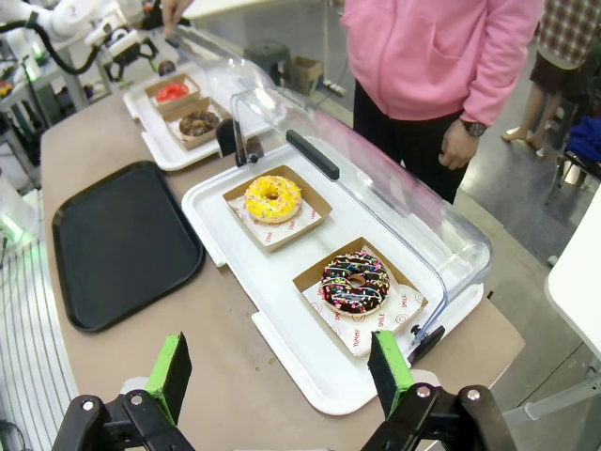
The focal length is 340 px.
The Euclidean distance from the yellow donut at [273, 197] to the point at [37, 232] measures 72.0 cm.
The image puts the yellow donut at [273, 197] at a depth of 55.4 cm.
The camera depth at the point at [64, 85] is 272.2 cm.
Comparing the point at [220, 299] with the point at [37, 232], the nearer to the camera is the point at [220, 299].
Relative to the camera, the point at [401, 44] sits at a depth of 56.5 cm.
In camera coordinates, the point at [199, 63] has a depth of 56.7 cm.
